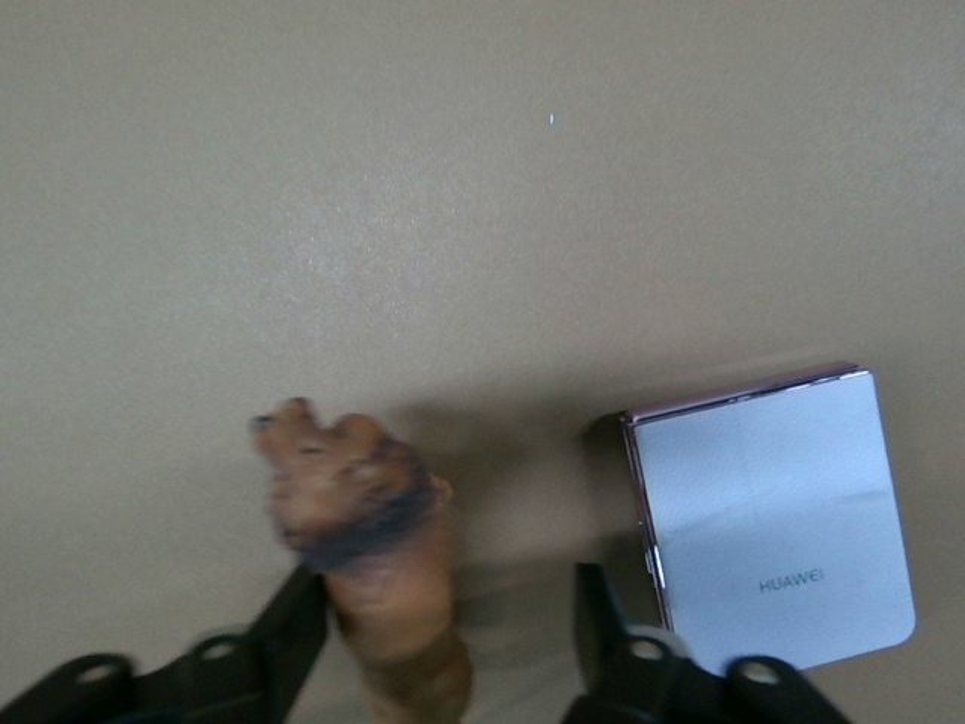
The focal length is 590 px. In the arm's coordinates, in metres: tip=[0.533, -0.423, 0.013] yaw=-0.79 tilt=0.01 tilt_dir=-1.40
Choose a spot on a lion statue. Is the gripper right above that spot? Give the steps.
Lion statue: pixel (362, 528)
Where the gripper would land: (450, 589)
Gap right in the image ≈ -0.016 m
Gap up in the image ≈ 0.032 m
Image right, in the arm's axes = (cos(yaw), sin(yaw)) = (cos(-0.79), sin(-0.79)) = (0.704, -0.710)
Image up, in the arm's axes = (-sin(yaw), cos(yaw)) = (0.710, 0.704)
Move = gap right × image right + gap up × image up = -0.016 × (0.704, -0.710) + 0.032 × (0.710, 0.704) = (0.011, 0.034) m
New position = tip + move = (0.533, -0.423) + (0.011, 0.034) = (0.544, -0.389) m
Length of the move = √(0.011² + 0.034²) = 0.036 m
Lined up (within 0.02 m)? 0.036 ≥ 0.02, so no
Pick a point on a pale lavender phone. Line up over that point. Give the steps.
Pale lavender phone: pixel (769, 521)
Where the gripper would land: (450, 589)
Gap right in the image ≈ 0.093 m
Gap up in the image ≈ 0.015 m
Image right, in the arm's axes = (cos(yaw), sin(yaw)) = (cos(-0.79), sin(-0.79)) = (0.704, -0.710)
Image up, in the arm's axes = (-sin(yaw), cos(yaw)) = (0.710, 0.704)
Move = gap right × image right + gap up × image up = 0.093 × (0.704, -0.710) + 0.015 × (0.710, 0.704) = (0.076, -0.055) m
New position = tip + move = (0.533, -0.423) + (0.076, -0.055) = (0.609, -0.478) m
Length of the move = √(0.076² + (-0.055)²) = 0.094 m
Lined up before the move (within 0.02 m)? 0.094 ≥ 0.02, so no
